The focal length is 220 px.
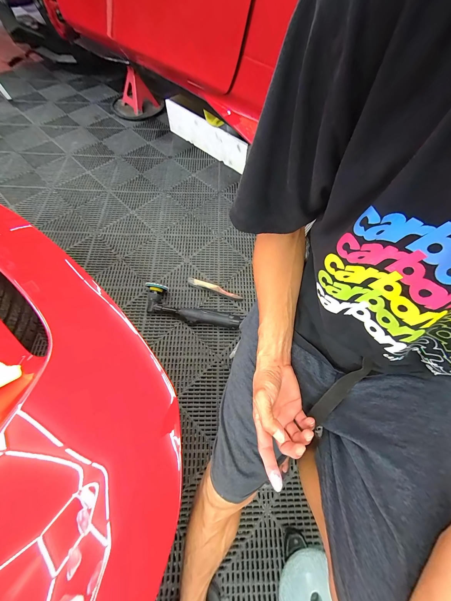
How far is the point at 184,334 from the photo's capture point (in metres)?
0.844

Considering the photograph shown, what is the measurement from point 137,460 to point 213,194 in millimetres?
1194

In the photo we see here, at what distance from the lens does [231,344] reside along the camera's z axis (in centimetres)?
83.2

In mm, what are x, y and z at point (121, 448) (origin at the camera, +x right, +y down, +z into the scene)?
(-371, 525, 796)

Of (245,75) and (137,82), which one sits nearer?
(245,75)

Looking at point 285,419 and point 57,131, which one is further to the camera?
point 57,131

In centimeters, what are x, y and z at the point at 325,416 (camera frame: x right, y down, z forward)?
(16.5, 19.3, 37.2)

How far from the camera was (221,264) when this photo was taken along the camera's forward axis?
99.2cm

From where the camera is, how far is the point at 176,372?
0.784 meters

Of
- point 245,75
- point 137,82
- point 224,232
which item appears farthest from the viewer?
point 137,82

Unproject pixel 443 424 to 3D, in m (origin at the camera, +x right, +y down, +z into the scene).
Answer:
(0.291, 0.167, 0.300)

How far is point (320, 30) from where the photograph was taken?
15.1 centimetres

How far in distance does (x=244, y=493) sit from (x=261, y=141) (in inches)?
19.37

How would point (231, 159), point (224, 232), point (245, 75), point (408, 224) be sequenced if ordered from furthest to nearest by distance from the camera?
point (231, 159) → point (224, 232) → point (245, 75) → point (408, 224)

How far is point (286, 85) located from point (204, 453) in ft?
2.705

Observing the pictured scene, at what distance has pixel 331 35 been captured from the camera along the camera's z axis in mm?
148

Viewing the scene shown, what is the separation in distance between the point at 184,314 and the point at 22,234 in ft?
4.366

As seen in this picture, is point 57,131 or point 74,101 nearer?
point 57,131

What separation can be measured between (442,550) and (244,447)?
0.775ft

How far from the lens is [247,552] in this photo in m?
0.601

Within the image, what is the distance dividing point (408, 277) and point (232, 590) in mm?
851

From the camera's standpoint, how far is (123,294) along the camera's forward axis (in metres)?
0.902

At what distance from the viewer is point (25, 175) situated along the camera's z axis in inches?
46.23
